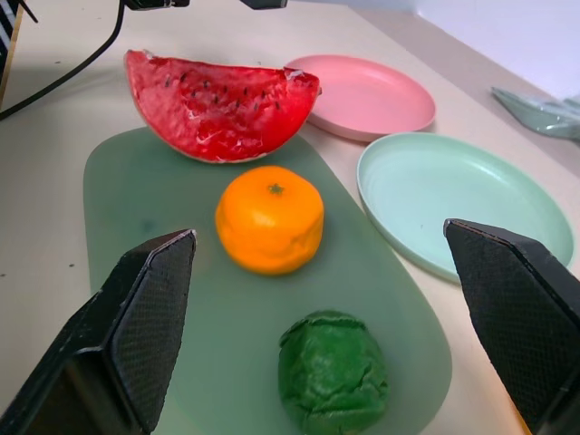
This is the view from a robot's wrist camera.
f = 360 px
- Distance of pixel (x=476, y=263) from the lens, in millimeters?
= 86
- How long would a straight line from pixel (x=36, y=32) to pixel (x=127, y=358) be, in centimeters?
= 54.8
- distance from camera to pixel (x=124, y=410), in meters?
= 0.062
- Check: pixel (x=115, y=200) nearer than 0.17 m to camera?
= no
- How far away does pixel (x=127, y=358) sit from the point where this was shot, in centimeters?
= 6.0
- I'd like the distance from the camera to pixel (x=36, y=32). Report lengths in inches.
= 17.7
